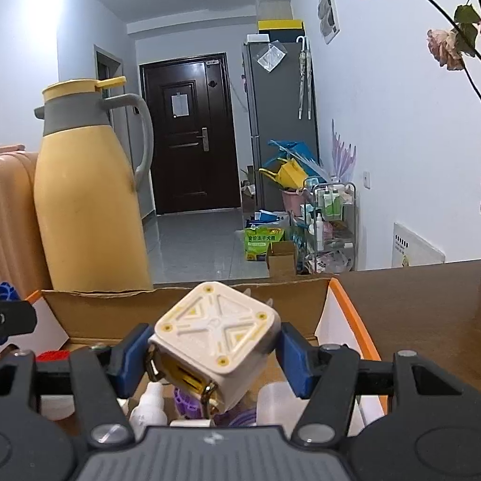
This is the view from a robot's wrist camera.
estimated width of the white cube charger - 1.6 inches
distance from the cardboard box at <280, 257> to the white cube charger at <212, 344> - 77.9 inches
